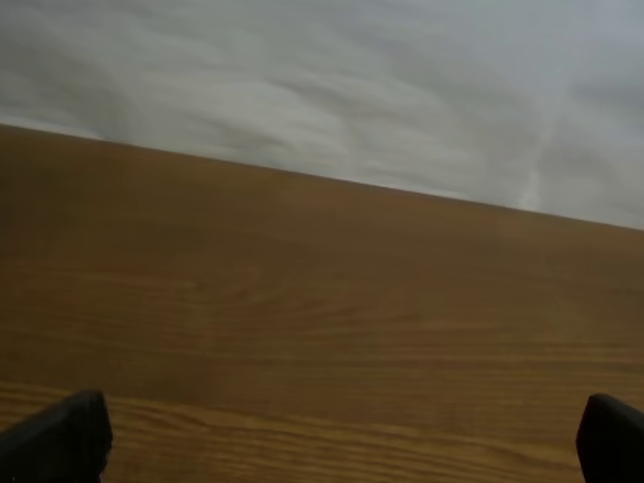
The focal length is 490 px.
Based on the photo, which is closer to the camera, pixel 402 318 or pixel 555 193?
pixel 402 318

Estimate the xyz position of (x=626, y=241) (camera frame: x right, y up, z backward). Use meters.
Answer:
(0.397, 0.000, -0.619)

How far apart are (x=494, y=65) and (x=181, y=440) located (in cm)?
50.6

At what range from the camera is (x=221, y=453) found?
0.281 m

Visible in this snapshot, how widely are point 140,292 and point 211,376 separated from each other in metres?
0.108

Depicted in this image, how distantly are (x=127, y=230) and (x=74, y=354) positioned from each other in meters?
0.164

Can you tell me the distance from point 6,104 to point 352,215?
17.95 inches

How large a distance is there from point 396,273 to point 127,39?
410 mm

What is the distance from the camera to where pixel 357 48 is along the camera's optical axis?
0.559 meters

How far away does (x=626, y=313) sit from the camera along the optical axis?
1.540 feet

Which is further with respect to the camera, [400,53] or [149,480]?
[400,53]

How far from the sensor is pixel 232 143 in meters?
0.630

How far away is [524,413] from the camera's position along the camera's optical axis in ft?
1.106

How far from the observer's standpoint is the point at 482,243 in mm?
553

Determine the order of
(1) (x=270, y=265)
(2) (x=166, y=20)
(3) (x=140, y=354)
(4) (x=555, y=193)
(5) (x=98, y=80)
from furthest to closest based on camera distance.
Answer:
(4) (x=555, y=193)
(5) (x=98, y=80)
(2) (x=166, y=20)
(1) (x=270, y=265)
(3) (x=140, y=354)

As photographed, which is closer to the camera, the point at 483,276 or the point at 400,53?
the point at 483,276

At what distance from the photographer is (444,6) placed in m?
0.529

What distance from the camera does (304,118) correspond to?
0.607 m

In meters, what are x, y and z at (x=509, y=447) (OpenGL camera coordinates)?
(0.122, -0.134, -0.311)

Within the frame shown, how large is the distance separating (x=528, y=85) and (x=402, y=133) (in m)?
0.158

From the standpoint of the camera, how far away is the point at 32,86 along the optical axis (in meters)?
0.606

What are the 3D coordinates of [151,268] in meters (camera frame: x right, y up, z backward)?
(-0.145, -0.023, -0.421)

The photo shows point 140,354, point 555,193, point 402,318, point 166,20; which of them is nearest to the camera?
point 140,354
